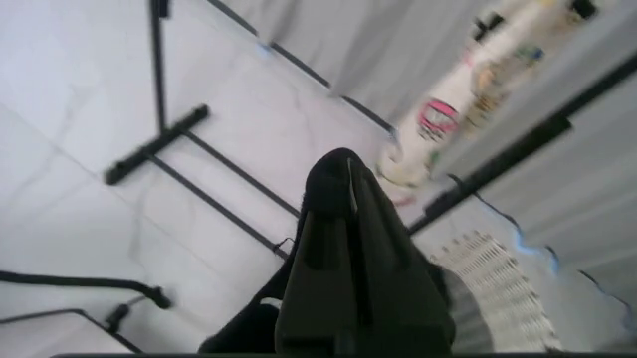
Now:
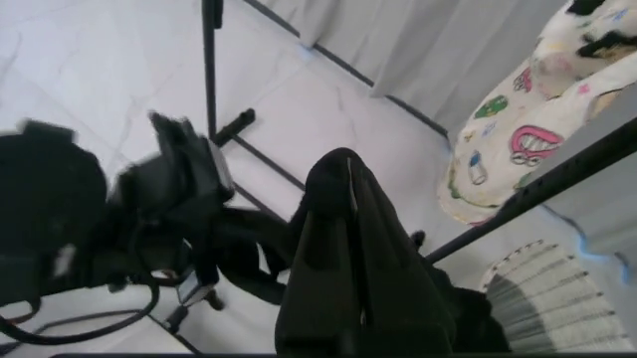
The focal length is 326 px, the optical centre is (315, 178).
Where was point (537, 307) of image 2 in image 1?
[475, 295]
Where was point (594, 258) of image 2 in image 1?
[527, 250]
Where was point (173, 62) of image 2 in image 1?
[123, 53]
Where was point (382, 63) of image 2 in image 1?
[338, 64]
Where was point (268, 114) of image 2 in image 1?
[223, 111]
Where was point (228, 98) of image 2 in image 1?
[180, 94]
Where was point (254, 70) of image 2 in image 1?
[209, 66]
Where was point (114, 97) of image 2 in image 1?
[55, 88]
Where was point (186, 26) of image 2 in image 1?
[138, 17]
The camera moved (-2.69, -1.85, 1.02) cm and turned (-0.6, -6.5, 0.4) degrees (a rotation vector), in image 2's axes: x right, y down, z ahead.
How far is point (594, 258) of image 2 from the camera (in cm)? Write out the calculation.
Match in image 1: (527, 250)
Lens distortion: too large to triangulate
Depth by eye ≈ 122.2 cm
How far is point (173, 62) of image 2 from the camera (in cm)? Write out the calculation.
Match in image 1: (123, 53)
Lens distortion: small
Corrected for the turn = (123, 53) rotated by (0.6, 6.5, -0.4) degrees = (168, 57)
Shift in x = 168 − 173 = -5 px, too small to triangulate
Depth by eye ≈ 120.7 cm
